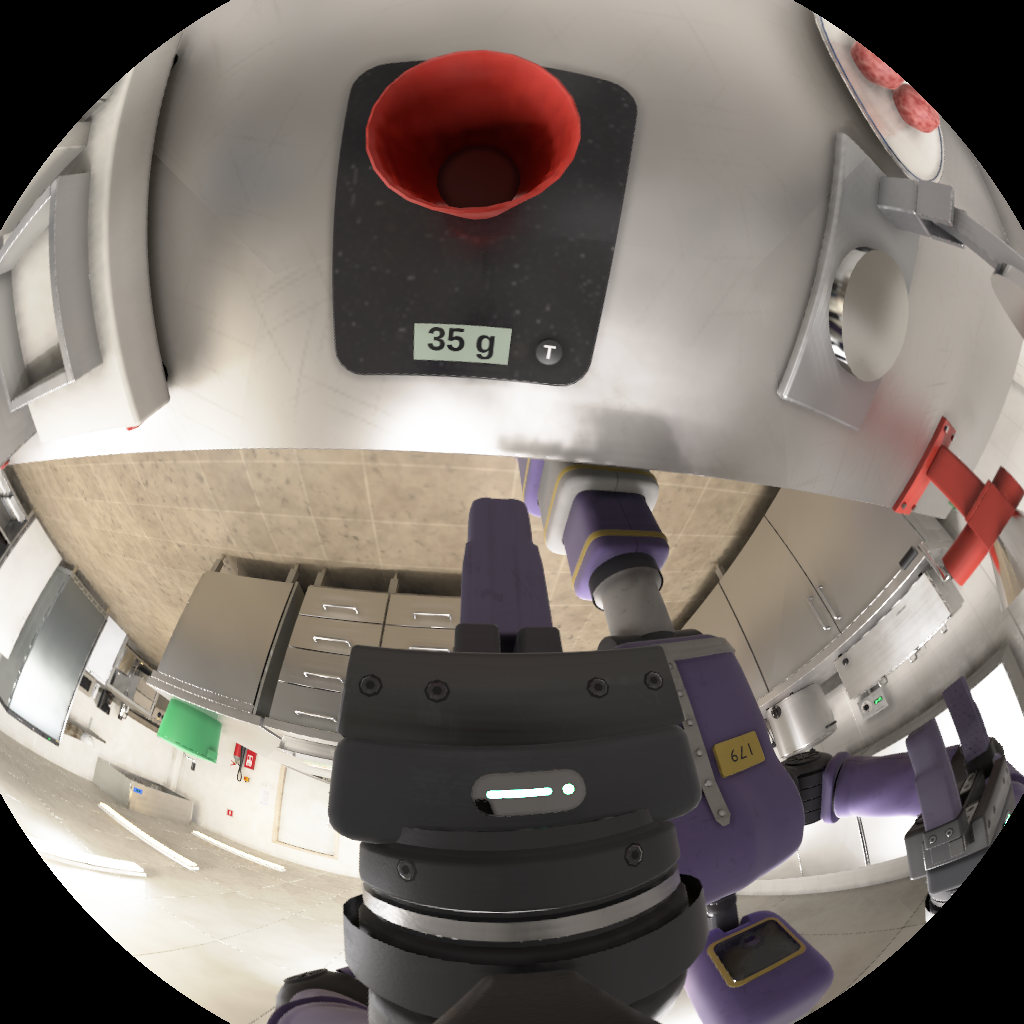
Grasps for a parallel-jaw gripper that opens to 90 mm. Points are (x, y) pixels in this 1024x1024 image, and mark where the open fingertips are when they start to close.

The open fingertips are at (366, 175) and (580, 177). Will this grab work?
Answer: Yes

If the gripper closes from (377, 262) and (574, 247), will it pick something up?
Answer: No

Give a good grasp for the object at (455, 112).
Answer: [[363, 134], [585, 121]]

